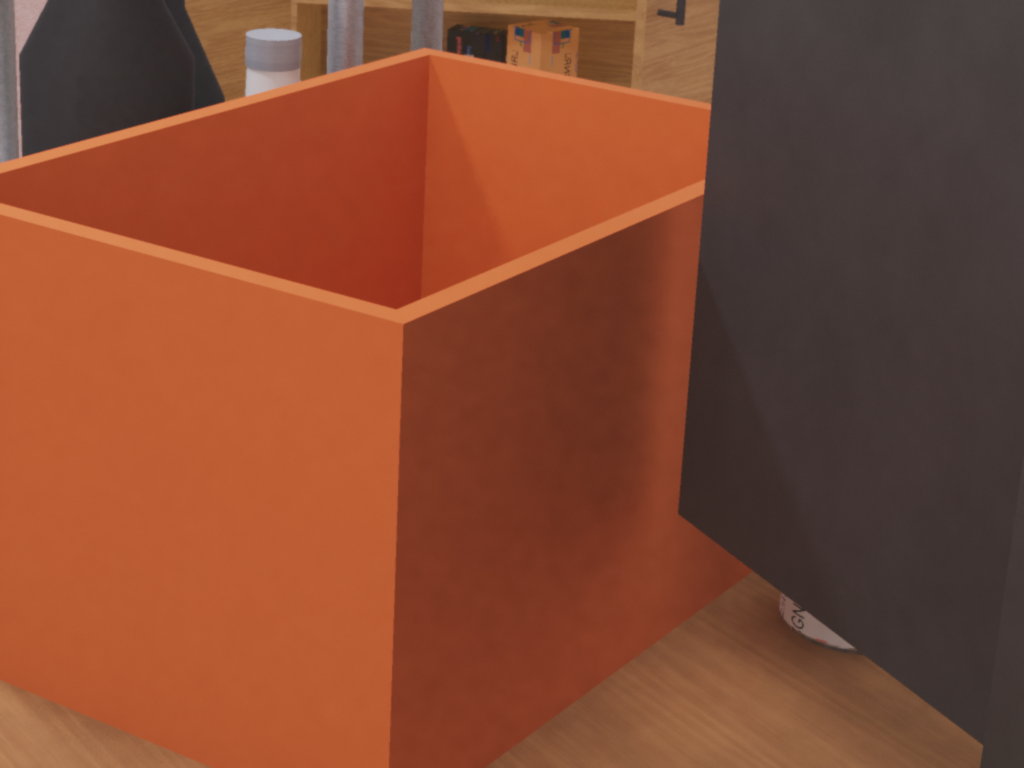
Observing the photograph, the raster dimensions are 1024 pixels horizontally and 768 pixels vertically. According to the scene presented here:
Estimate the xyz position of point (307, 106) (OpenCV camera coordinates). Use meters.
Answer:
(-0.105, -0.143, 1.161)

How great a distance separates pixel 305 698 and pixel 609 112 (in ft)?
1.349

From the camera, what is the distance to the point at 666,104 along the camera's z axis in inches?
46.03

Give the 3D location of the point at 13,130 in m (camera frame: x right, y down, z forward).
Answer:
(-0.346, -0.176, 1.568)

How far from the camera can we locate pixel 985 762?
0.796 m

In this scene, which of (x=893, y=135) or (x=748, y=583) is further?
(x=748, y=583)

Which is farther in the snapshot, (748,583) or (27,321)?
(748,583)

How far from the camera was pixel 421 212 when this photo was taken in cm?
127.4

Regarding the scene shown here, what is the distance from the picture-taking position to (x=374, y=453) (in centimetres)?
85.4

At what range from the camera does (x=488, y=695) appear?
0.951m

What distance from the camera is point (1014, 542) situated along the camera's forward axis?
2.516 ft

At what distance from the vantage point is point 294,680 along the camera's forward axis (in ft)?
2.989

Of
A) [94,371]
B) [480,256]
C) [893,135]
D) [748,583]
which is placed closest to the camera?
[893,135]

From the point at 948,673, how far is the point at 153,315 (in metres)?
0.340

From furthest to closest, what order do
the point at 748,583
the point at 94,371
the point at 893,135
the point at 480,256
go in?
the point at 480,256 > the point at 748,583 > the point at 94,371 > the point at 893,135

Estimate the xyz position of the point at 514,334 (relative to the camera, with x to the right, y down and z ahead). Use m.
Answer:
(0.001, -0.020, 0.898)

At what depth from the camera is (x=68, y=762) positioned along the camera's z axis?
95.1 centimetres

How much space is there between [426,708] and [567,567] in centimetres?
10.7

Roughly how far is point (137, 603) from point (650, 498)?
0.241m

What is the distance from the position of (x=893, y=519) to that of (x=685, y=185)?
34.5cm

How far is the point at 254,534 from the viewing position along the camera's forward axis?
90.1 cm

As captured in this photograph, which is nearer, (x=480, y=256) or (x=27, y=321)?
(x=27, y=321)

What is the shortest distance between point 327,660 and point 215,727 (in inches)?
3.03
